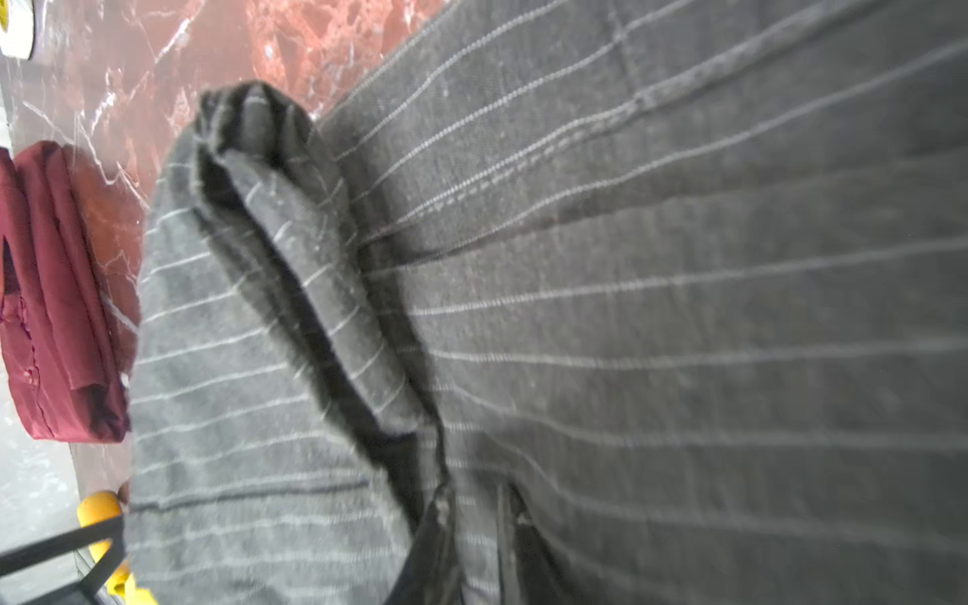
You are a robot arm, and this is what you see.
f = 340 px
Query: Distance and direction, both horizontal and vertical, from the gripper's aim to the cloth located at (x=586, y=286)?
Result: 2.8 centimetres right and 5.6 centimetres up.
Query: In the approach direction, what's the distance between the fingertips and the cloth located at (x=586, y=286)?
Result: About 1.0 centimetres.
